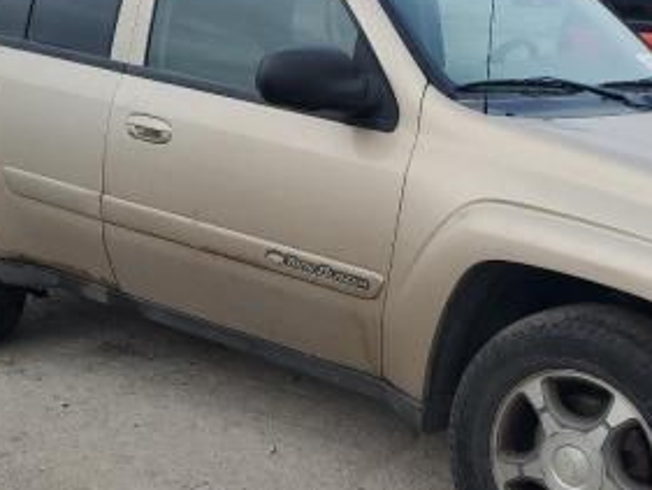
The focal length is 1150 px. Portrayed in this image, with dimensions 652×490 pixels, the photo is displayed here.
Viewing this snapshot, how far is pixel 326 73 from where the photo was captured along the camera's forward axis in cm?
313

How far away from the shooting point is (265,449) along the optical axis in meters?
3.93

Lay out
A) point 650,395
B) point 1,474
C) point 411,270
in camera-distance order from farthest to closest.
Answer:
1. point 1,474
2. point 411,270
3. point 650,395

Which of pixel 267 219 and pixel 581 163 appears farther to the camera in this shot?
pixel 267 219

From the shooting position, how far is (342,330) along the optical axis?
11.2ft

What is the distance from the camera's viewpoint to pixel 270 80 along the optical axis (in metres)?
3.13

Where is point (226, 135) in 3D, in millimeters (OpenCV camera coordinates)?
(-299, -332, 3573)

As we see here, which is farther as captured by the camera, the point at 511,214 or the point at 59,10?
the point at 59,10

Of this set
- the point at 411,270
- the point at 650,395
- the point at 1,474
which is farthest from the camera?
the point at 1,474

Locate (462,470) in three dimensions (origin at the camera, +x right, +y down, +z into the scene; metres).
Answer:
(0.37, 0.61, 3.12)

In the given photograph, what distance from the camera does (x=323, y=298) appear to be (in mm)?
3411

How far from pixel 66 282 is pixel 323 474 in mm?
1256

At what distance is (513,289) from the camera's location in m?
3.19

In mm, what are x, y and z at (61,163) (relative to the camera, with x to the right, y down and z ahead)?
(-900, -278, 4087)

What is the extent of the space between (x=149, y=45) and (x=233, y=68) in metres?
0.39

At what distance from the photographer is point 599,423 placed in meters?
2.84

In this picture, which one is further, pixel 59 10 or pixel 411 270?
pixel 59 10

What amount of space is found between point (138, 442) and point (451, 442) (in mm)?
1303

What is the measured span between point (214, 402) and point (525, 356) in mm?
1701

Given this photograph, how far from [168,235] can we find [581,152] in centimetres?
145

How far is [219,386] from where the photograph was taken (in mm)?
4475

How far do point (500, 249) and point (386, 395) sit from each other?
0.67 meters

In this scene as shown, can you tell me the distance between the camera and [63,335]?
5.04 meters
